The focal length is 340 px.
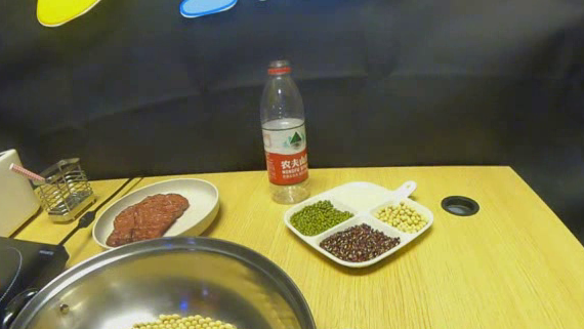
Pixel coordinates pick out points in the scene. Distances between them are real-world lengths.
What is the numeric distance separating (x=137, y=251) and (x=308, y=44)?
43.0 centimetres

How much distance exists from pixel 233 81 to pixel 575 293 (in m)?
0.606

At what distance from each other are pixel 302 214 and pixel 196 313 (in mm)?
207

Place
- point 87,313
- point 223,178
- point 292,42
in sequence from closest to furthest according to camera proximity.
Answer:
point 87,313
point 292,42
point 223,178

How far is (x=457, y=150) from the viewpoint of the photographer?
524 millimetres

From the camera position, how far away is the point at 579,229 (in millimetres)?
464

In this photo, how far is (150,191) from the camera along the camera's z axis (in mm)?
537

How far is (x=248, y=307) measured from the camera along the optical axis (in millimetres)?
247

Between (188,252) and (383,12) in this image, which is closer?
(188,252)

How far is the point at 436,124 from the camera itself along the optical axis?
1.696 ft

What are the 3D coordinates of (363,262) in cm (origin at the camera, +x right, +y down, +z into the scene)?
(7.1, 11.2, 31.0)

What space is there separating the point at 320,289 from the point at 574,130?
54.3cm

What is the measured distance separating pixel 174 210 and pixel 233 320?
0.875 feet

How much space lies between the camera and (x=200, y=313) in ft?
0.884

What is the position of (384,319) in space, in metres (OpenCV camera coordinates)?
(0.080, 0.154, 0.251)

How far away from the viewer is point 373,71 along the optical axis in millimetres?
511

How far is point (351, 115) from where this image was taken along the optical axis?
0.546 metres

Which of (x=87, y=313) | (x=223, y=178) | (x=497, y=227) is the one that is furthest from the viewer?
(x=223, y=178)

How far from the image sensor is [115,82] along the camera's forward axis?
1.968 feet

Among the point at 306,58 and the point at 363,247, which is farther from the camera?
the point at 306,58

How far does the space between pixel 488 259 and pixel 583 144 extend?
1.257ft

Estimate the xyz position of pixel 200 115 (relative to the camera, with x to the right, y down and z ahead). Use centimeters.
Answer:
(-17.2, -10.7, 59.5)

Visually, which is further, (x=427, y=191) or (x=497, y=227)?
(x=427, y=191)
